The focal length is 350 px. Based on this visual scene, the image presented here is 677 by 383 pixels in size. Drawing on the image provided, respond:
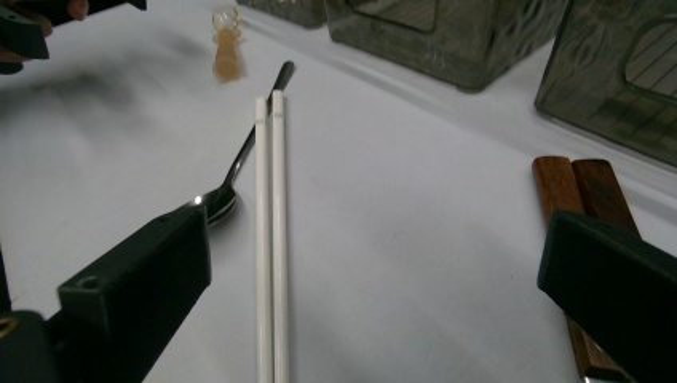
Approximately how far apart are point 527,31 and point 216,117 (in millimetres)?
216

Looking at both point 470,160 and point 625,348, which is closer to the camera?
point 625,348

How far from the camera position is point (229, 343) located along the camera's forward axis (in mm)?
137

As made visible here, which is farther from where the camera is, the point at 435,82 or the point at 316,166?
the point at 435,82

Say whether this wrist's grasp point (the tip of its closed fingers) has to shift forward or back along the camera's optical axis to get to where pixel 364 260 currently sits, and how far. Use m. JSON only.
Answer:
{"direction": "forward", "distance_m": 0.040}

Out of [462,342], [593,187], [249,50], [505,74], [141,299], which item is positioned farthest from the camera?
[249,50]

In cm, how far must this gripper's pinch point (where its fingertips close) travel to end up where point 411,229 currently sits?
5.5

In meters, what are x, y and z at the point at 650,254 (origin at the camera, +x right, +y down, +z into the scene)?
(0.059, 0.012, 0.065)

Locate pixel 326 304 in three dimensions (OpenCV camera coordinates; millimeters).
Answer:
(-5, 46, 142)

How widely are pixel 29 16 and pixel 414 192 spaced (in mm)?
316

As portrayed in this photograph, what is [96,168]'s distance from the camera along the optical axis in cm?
23.0

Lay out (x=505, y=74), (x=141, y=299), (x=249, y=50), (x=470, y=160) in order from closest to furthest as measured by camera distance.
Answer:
1. (x=141, y=299)
2. (x=470, y=160)
3. (x=505, y=74)
4. (x=249, y=50)

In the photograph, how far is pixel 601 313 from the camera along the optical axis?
0.238 feet

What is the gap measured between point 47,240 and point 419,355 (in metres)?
0.20

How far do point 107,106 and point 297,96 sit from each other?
6.50 inches

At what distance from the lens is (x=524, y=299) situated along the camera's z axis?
0.428 feet

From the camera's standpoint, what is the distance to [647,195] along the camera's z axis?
0.501 ft

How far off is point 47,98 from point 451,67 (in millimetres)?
349

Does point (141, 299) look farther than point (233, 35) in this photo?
No

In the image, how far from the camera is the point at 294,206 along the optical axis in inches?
7.08

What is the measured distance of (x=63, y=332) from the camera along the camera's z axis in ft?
0.18

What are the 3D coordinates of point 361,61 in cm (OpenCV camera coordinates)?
(1.8, -10.1, 27.0)

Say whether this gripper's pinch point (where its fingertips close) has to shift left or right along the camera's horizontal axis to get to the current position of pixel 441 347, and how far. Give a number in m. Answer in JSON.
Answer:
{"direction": "right", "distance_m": 0.028}

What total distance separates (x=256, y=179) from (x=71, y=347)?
147mm

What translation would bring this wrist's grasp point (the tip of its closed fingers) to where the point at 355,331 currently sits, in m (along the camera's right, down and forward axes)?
(-0.002, 0.047, 0.020)

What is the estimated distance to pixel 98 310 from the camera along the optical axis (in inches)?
2.21

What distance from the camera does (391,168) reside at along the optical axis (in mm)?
187
